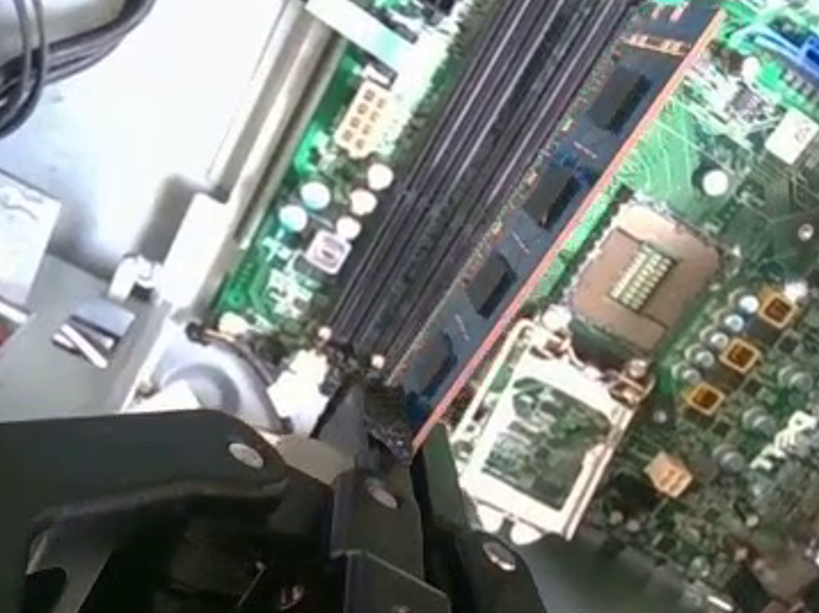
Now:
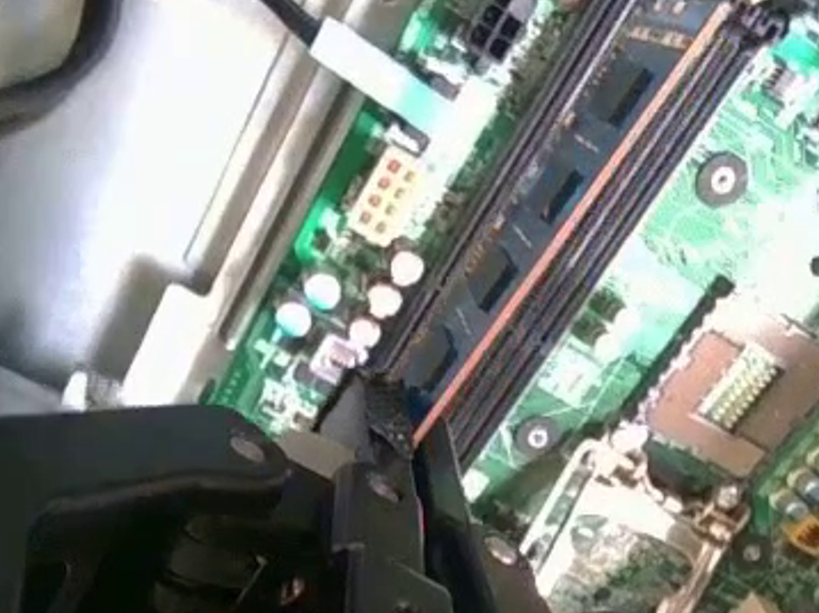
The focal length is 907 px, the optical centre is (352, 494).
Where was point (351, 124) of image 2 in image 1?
[337, 64]
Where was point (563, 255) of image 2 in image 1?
[500, 167]
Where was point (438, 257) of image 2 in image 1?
[404, 168]
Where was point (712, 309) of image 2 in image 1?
[617, 212]
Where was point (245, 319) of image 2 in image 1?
[255, 222]
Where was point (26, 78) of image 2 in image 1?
[90, 28]
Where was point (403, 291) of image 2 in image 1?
[377, 194]
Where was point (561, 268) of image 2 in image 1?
[498, 177]
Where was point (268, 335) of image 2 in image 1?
[273, 233]
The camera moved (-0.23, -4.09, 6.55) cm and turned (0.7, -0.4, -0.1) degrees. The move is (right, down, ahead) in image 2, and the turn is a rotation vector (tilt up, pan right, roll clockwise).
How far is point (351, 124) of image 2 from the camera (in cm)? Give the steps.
Match in image 1: (337, 64)
Lens distortion: small
Corrected for the turn = (337, 64) rotated by (-0.7, 0.4, 0.1) degrees = (344, 78)
Disparity in y = 78 - 124 = -46 px
Pixels from centre = 78 - 494 = -416 px
Depth = (focal length * move down - pixels from centre * move ahead) / disparity = (907 * (-4.09) - (-416) * 6.55) / (-46) = (-3709.63 - (-2724.8)) / (-46) = -984.83 / (-46) = 21.4 cm
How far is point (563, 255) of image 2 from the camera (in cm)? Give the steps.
Match in image 1: (500, 167)
Lens distortion: small
Corrected for the turn = (500, 167) rotated by (-0.7, 0.4, 0.1) degrees = (506, 179)
Disparity in y = 179 - 255 = -76 px
Pixels from centre = 179 - 494 = -315 px
Depth = (focal length * move down - pixels from centre * move ahead) / disparity = (907 * (-4.09) - (-315) * 6.55) / (-76) = (-3709.63 - (-2063.25)) / (-76) = -1646.38 / (-76) = 21.7 cm
